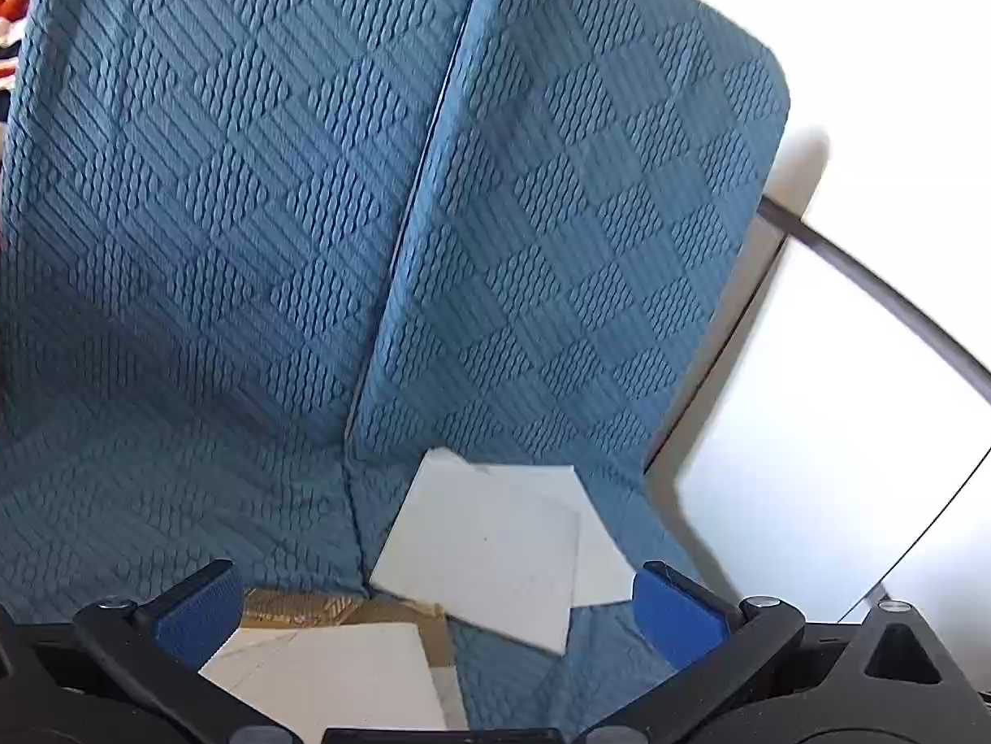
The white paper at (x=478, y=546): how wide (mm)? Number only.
175

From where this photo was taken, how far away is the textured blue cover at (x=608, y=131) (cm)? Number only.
48.4

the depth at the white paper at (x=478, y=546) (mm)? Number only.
547

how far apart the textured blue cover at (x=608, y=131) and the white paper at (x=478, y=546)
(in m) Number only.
0.397

